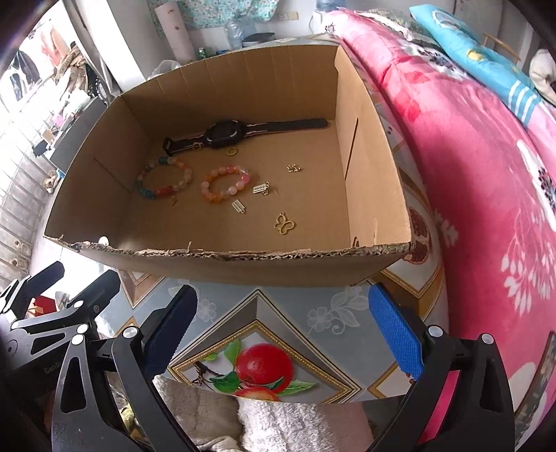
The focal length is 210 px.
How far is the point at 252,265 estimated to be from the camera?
0.309ft

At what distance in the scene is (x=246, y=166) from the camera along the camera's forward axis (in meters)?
0.24

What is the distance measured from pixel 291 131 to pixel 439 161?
0.20m

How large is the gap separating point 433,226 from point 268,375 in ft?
0.73

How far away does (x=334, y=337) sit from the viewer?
159 mm

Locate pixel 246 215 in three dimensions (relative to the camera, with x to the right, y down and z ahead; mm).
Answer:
(-37, -12, 211)

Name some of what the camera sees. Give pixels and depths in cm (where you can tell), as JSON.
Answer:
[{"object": "butterfly charm", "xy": [284, 223], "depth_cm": 20.2}, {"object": "box", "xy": [222, 259], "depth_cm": 8.6}, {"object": "desk", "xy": [278, 313], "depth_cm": 17.3}, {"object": "pink bed", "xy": [487, 174]}, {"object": "watch", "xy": [222, 134], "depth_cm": 24.6}]

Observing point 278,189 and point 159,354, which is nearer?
point 159,354

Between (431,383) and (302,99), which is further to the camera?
(302,99)

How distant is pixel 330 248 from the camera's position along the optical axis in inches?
7.46

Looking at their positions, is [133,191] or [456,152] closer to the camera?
[456,152]

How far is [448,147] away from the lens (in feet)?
0.67

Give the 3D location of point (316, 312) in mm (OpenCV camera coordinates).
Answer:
(27, 71, 170)

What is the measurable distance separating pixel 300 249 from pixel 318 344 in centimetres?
8.6

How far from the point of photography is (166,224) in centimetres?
21.9

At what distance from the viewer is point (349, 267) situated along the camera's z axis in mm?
96

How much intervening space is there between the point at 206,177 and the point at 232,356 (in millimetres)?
190

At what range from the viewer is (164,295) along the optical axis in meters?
0.19
